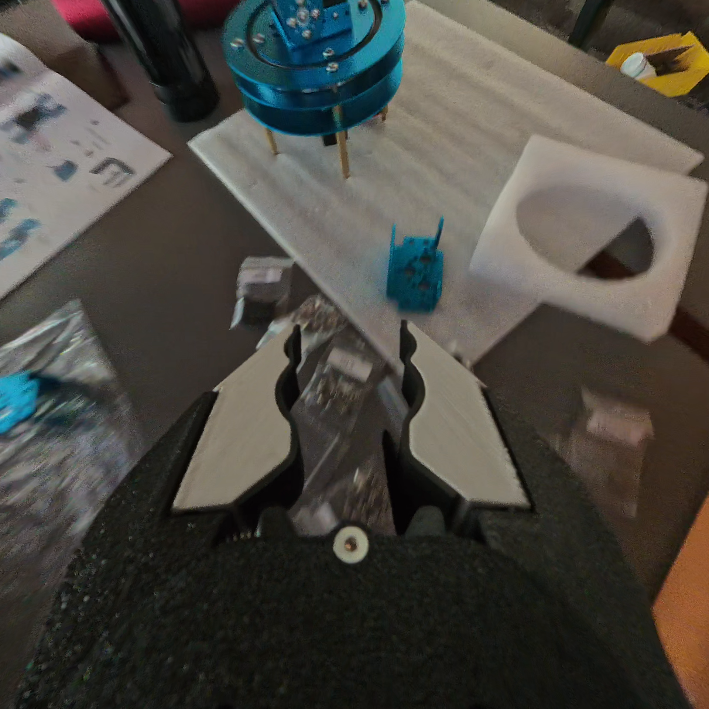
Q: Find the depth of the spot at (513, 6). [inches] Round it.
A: About 59 inches.
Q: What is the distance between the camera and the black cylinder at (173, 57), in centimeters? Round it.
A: About 25 centimeters.
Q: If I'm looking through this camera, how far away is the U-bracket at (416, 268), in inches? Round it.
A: About 8 inches.
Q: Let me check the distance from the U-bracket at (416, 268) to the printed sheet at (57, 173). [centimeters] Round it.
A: About 35 centimeters.
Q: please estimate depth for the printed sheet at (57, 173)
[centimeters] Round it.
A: About 28 centimeters.
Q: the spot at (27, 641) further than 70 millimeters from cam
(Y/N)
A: Y.
